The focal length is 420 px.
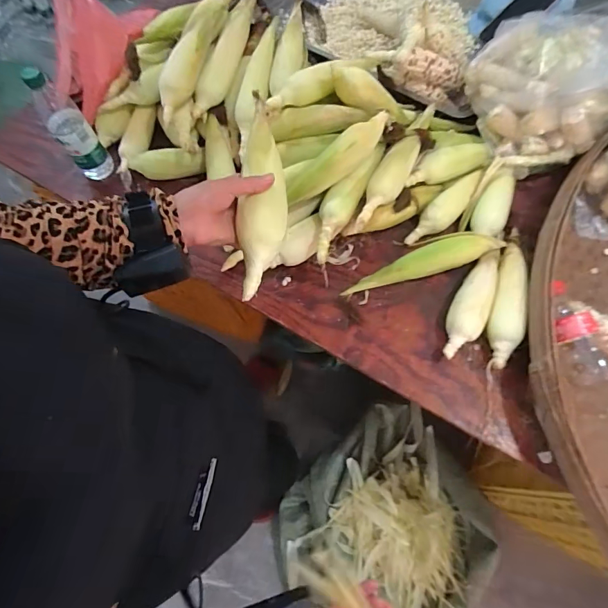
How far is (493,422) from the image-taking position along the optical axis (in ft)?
2.12

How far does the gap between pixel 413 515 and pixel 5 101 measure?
2.45m

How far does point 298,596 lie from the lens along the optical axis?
39.9 centimetres

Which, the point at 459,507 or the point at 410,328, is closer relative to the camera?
the point at 410,328

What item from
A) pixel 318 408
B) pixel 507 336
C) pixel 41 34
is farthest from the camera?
pixel 41 34

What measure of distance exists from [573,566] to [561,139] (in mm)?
1148

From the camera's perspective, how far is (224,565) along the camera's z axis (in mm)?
1181

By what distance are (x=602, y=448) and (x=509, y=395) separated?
14.2cm

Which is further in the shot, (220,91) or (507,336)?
(220,91)

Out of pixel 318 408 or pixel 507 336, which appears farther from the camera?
pixel 318 408

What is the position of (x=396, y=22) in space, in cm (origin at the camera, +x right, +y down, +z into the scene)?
(20.6, -62.7, 92.5)

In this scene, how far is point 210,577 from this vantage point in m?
1.16

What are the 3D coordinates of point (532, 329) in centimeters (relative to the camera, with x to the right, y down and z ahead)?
(35.2, 3.9, 64.1)

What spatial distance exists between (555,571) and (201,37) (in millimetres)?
1603

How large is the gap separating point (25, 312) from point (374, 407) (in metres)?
0.95

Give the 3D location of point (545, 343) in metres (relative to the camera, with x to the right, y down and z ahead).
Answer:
(0.362, 0.060, 0.624)

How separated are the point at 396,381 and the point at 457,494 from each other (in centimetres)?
55.1

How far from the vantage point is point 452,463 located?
1.05 m

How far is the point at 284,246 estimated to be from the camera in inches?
28.10

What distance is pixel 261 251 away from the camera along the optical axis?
45.3cm

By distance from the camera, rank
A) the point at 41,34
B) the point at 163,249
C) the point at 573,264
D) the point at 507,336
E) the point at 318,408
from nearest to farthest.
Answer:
1. the point at 163,249
2. the point at 507,336
3. the point at 573,264
4. the point at 318,408
5. the point at 41,34

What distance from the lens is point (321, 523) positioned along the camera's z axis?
1070 millimetres

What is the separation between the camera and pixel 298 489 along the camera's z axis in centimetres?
113.7
